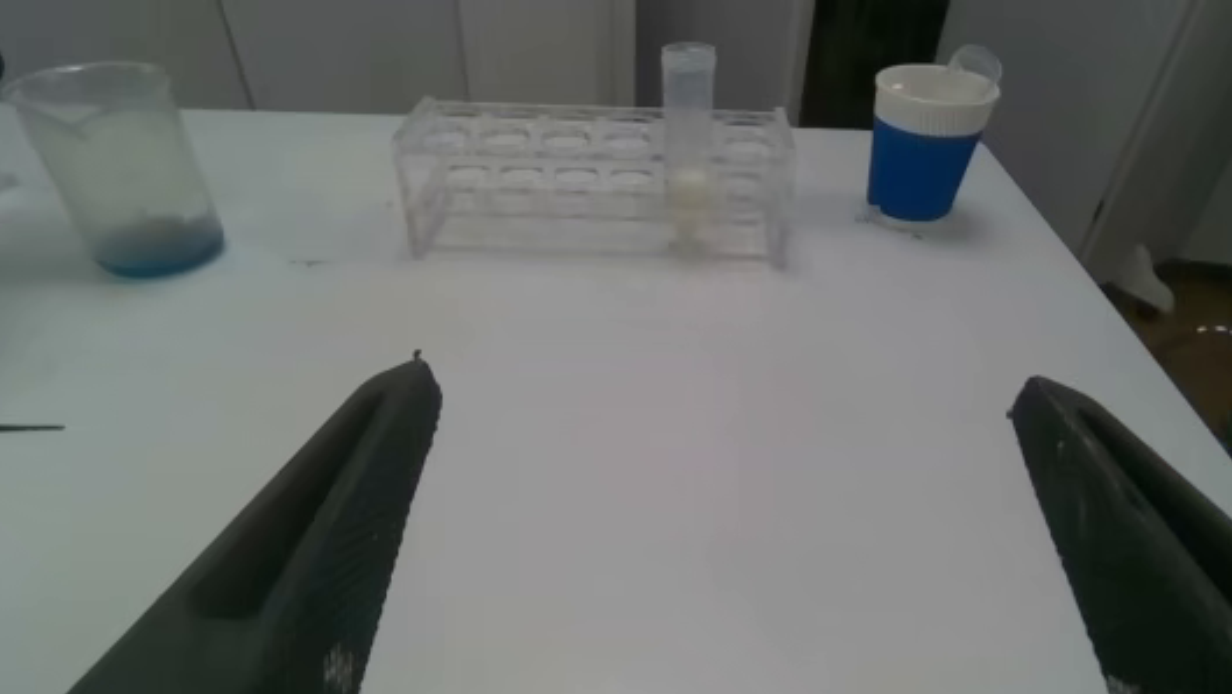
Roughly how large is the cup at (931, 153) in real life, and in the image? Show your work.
True size ≈ 10.1 cm
Opposite edges: (926, 220), (939, 66)
Size in the image = √((939 − 926)² + (220 − 66)²) = 155 px
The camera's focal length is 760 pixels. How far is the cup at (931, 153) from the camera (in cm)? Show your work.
Distance = focal length × true size ÷ size in the image = 760 × 10.1 ÷ 155 = 49.5 cm
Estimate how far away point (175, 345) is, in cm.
40.5
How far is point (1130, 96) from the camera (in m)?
1.410
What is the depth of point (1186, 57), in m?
1.352
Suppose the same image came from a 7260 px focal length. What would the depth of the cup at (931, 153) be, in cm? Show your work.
Distance = focal length × true size ÷ size in the image = 7260 × 10.1 ÷ 155 = 473.1 cm
